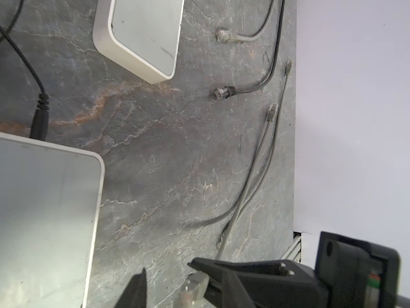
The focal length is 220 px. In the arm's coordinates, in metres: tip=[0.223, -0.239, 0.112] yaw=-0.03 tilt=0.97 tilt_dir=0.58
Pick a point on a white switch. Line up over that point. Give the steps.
White switch: pixel (15, 240)
Going straight down, the gripper lands at: (86, 248)
Gap right in the image ≈ -0.038 m
Gap up in the image ≈ 0.014 m
Image right, in the arm's axes = (cos(yaw), sin(yaw)) = (cos(-0.03), sin(-0.03)) = (1.000, -0.030)
Image up, in the arm's axes = (-sin(yaw), cos(yaw)) = (0.030, 1.000)
Move = gap right × image right + gap up × image up = -0.038 × (1.000, -0.030) + 0.014 × (0.030, 1.000) = (-0.038, 0.015) m
Target = tip + move = (0.223, -0.239) + (-0.038, 0.015) = (0.185, -0.224) m
Length of the move = √((-0.038)² + 0.015²) = 0.041 m
Already lined up (within 0.02 m)? 0.041 ≥ 0.02, so no
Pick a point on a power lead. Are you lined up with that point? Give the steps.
Power lead: pixel (39, 116)
Going straight down, the gripper lands at: (86, 248)
Gap right in the image ≈ -0.026 m
Gap up in the image ≈ 0.076 m
Image right, in the arm's axes = (cos(yaw), sin(yaw)) = (cos(-0.03), sin(-0.03)) = (1.000, -0.030)
Image up, in the arm's axes = (-sin(yaw), cos(yaw)) = (0.030, 1.000)
Move = gap right × image right + gap up × image up = -0.026 × (1.000, -0.030) + 0.076 × (0.030, 1.000) = (-0.024, 0.077) m
Target = tip + move = (0.223, -0.239) + (-0.024, 0.077) = (0.199, -0.162) m
Length of the move = √((-0.024)² + 0.077²) = 0.081 m
Lined up (within 0.02 m)? 0.081 ≥ 0.02, so no
